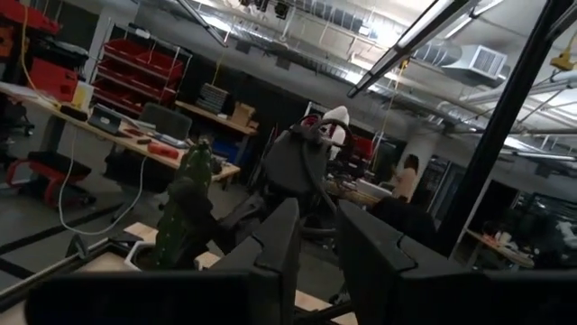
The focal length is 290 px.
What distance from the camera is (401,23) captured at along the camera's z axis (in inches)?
154.19

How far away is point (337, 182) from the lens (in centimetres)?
278.1

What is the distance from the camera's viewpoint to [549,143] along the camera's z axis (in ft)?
15.320

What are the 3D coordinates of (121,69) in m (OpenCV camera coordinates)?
(-2.972, -1.691, 5.085)

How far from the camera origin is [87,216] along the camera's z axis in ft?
8.292

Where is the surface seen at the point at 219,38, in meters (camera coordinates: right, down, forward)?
(-1.279, -2.289, 5.244)

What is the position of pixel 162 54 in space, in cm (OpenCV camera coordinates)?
(-226.3, -196.2, 514.2)

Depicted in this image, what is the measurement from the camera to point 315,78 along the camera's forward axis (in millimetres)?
5304

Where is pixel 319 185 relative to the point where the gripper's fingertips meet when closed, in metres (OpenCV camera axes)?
(0.020, 0.002, 0.193)

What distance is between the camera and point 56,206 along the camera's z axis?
240.3cm

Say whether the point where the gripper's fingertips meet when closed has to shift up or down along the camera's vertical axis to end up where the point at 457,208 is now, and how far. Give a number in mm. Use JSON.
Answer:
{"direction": "down", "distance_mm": 83}

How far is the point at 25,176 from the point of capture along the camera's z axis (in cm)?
253.9

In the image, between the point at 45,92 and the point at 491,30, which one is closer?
the point at 45,92

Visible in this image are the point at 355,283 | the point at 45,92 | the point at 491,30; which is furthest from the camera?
the point at 491,30

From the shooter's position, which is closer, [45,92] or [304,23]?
[45,92]

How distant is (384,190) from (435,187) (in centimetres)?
294.5

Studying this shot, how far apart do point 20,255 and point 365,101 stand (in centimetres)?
495.4

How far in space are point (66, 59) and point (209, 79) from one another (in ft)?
8.660

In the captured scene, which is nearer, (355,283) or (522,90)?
(355,283)

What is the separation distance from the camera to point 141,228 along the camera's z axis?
87.2 centimetres

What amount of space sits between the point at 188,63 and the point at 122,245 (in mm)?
5082

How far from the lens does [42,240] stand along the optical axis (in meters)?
2.017

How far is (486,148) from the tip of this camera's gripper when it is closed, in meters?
0.705

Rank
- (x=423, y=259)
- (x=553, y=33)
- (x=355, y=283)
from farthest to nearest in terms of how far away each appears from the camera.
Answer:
1. (x=553, y=33)
2. (x=355, y=283)
3. (x=423, y=259)

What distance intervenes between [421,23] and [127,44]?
4.915m

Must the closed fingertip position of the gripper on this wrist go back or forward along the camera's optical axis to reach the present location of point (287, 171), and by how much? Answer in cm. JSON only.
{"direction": "forward", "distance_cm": 18.7}

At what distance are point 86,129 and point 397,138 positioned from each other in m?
4.668
